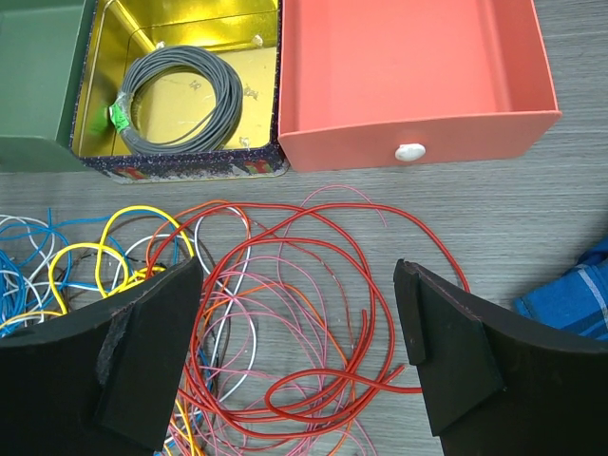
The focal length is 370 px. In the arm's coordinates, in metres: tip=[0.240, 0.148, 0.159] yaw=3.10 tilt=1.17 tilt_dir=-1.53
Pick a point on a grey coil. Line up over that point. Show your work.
Grey coil: at (224, 116)
Spot straight below the gripper: (336, 303)
Error right in the image ≈ -0.094 m
Error up in the image ≈ 0.159 m
Image right, in the arm's axes = (cos(yaw), sin(yaw)) = (cos(3.10), sin(3.10)) = (-0.999, 0.042)
Image up, in the arm's axes = (-sin(yaw), cos(yaw)) = (-0.042, -0.999)
Move = error right × image right + error up × image up = -0.094 × (-0.999, 0.042) + 0.159 × (-0.042, -0.999) = (0.087, -0.163) m
Target = tip + move = (0.240, 0.148) + (0.087, -0.163) = (0.327, -0.015) m
Distance to move = √(0.087² + (-0.163)²) = 0.185 m
Lined up before moving (within 0.02 m)? 0.185 ≥ 0.02, so no
